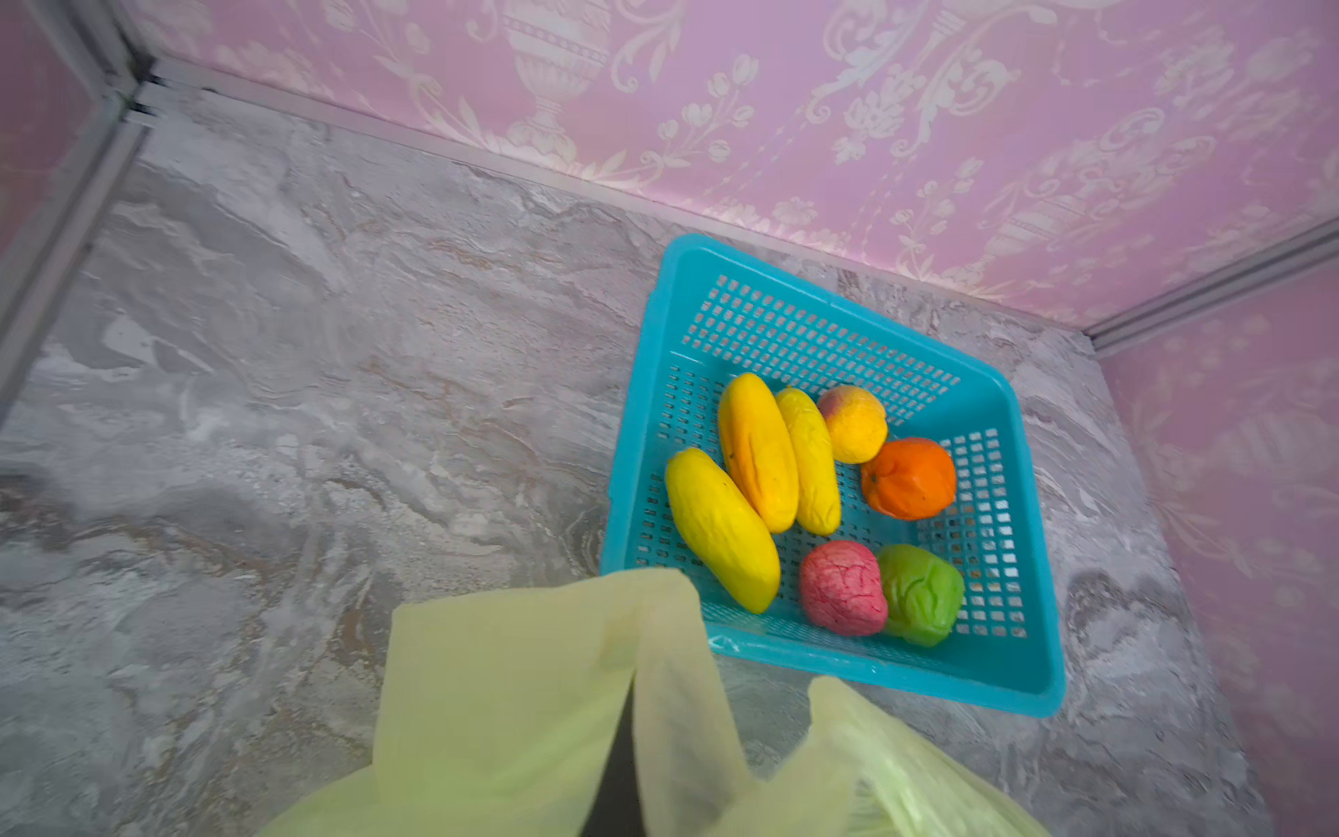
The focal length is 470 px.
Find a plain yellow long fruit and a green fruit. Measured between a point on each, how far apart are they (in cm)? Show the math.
Plain yellow long fruit: at (722, 530), depth ≈ 34.4 cm
Green fruit: at (923, 582), depth ≈ 37.4 cm
Difference across the image ≈ 17.0 cm
Depth difference = 37.4 - 34.4 = 3.0 cm
Straight-line distance = √(difference across the image² + depth difference²) = √(17.0² + 3.0²) = 17.3 cm
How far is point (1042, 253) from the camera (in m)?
0.59
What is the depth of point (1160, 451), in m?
0.69
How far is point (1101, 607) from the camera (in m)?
0.53
